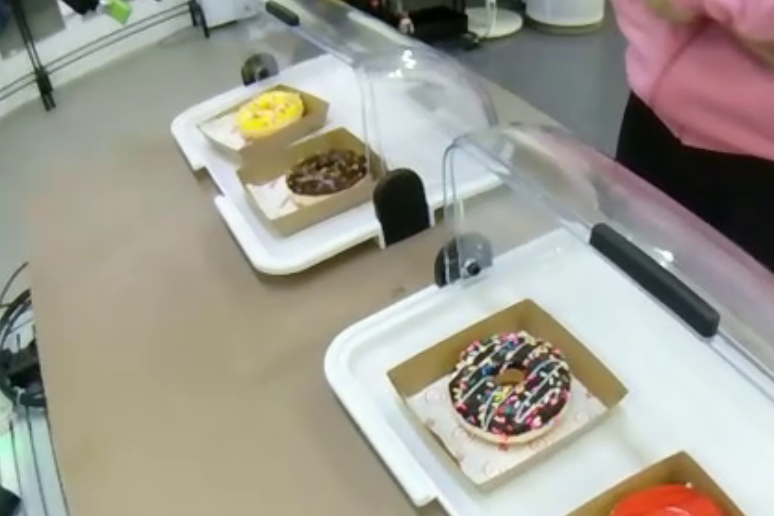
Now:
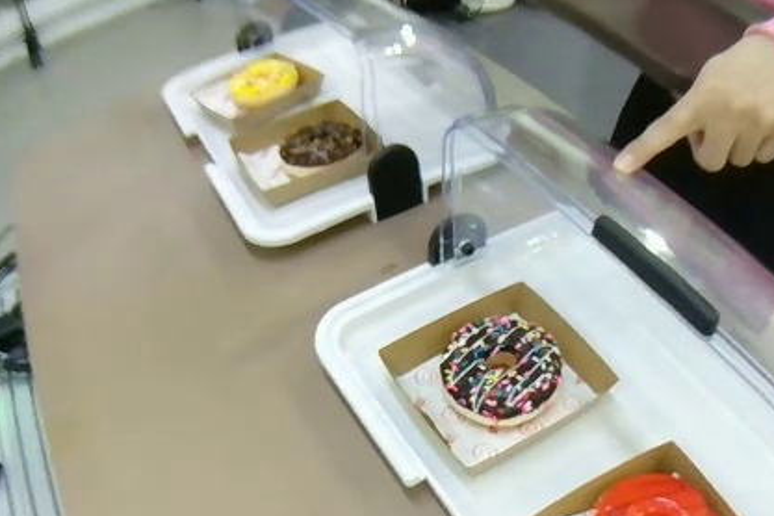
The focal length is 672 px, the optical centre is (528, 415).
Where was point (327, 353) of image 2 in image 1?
[337, 377]
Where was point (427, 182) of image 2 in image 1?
[434, 206]
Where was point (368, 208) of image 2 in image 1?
[375, 234]
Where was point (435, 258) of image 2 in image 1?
[441, 279]
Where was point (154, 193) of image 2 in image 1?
[165, 226]
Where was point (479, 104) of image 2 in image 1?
[481, 125]
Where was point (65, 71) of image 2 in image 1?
[77, 110]
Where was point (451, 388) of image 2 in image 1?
[460, 407]
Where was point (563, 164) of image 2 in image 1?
[565, 180]
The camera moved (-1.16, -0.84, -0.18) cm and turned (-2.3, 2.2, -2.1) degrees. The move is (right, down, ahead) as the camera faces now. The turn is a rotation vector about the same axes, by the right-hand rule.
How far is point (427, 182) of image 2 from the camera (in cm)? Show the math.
In image 1: (434, 206)
Lens distortion: too large to triangulate
Depth ≈ 65.3 cm
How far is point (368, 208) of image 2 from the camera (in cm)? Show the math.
In image 1: (375, 234)
Lens distortion: too large to triangulate
Depth ≈ 63.3 cm
